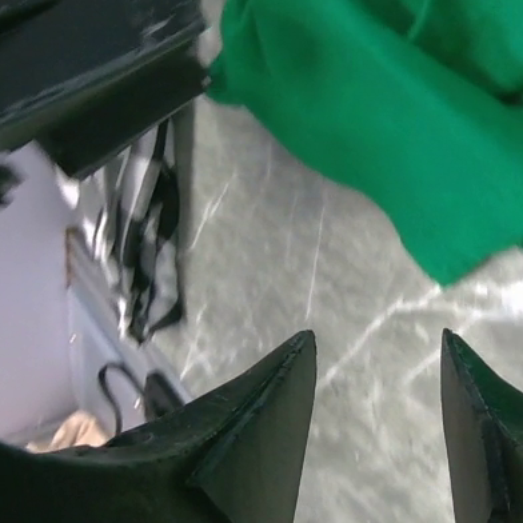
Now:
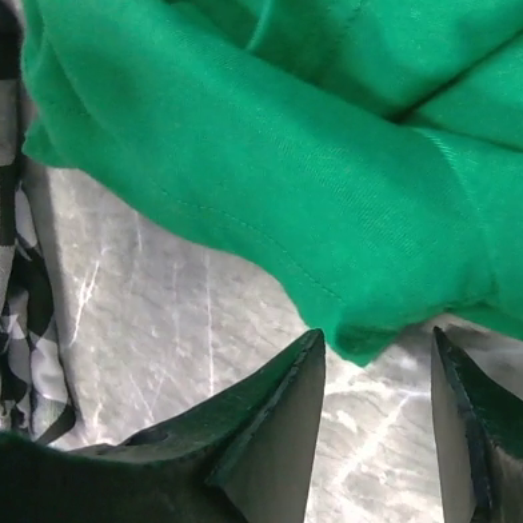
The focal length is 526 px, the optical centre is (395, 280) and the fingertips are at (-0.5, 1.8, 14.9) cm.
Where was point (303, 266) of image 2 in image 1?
[414, 203]
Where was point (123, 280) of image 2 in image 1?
[247, 202]
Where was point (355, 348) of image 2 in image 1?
[441, 273]
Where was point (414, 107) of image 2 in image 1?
[520, 93]
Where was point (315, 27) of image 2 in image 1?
[454, 24]
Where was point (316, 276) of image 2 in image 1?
[423, 212]
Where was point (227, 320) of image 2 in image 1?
[334, 244]
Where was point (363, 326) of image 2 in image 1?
[455, 253]
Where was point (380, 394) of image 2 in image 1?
[454, 313]
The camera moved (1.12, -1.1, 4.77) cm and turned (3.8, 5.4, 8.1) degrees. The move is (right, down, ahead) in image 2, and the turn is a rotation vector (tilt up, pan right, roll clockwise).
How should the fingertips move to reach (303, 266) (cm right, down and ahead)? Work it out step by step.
Match in image 1: (414, 203)
Lens distortion: small
Corrected for the turn = (414, 203) rotated by (-3.8, -5.4, -8.1) degrees = (356, 240)
Shift in x = 356 − 303 = 53 px
Pixels from centre = 356 − 395 = -39 px
Depth = (focal length × move right − pixels from centre × move ahead) / shift = (526 × 1.12 − (-39) × 4.77) / 53 = (589.12 − (-186.03)) / 53 = 775.15 / 53 = 14.6 cm
Right of the camera = (x − centre x) × depth / focal length = (303 − 395) × 14.6 / 526 = -2.6 cm
Down from the camera = (y − centre y) × depth / focal length = (266 − 280) × 14.6 / 526 = -0.4 cm
Offset = (right, down, depth) − fingertips = (-2.6, -0.4, 14.6) − (-0.5, 1.8, 14.9) = (-2.1, -2.2, -0.3) cm
Between the fingers? maybe
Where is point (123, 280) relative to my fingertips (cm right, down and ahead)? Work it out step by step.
Match in image 1: (247, 202)
Lens distortion: small
Corrected for the turn = (247, 202) rotated by (-3.8, -5.4, -8.1) degrees = (186, 261)
Shift in x = 186 − 123 = 63 px
Pixels from centre = 186 − 395 = -209 px
Depth = (focal length × move right − pixels from centre × move ahead) / shift = (526 × 1.12 − (-209) × 4.77) / 63 = (589.12 − (-996.93)) / 63 = 1586.05 / 63 = 25.2 cm
Right of the camera = (x − centre x) × depth / focal length = (123 − 395) × 25.2 / 526 = -13.0 cm
Down from the camera = (y − centre y) × depth / focal length = (280 − 280) × 25.2 / 526 = 0.0 cm
Offset = (right, down, depth) − fingertips = (-13.0, 0.0, 25.2) − (-0.5, 1.8, 14.9) = (-12.5, -1.8, 10.3) cm
Between the fingers? no
